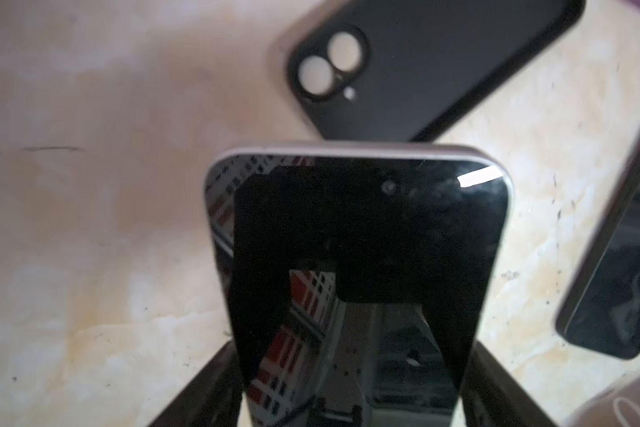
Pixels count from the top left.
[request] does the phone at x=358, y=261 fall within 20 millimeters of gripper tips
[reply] no
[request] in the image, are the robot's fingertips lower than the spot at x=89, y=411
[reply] no
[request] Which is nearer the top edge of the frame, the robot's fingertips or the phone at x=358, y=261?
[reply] the phone at x=358, y=261
